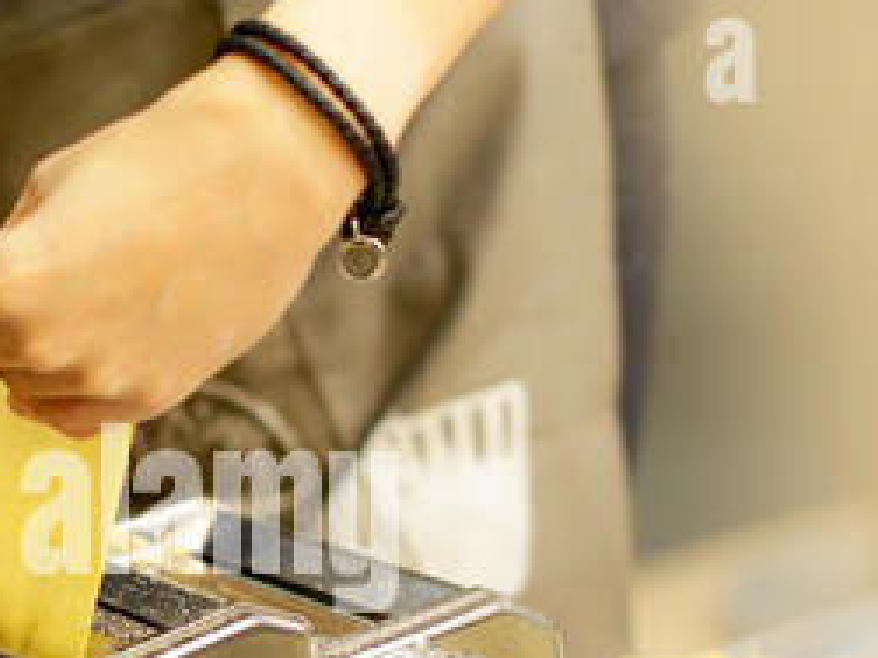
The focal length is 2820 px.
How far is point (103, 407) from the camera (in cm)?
82.9
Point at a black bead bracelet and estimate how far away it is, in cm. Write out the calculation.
Pixel: (348, 124)
Endpoints: (264, 22), (383, 271)
Span in pixels = sqrt((383 - 264)^2 + (271 - 22)^2) = 276 px
Actual span: about 8.2 cm
Distance = focal length * actual span / span in pixels = 2820 * 8.2 / 276 = 83.8 cm
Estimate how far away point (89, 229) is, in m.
0.81
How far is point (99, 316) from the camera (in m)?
0.81
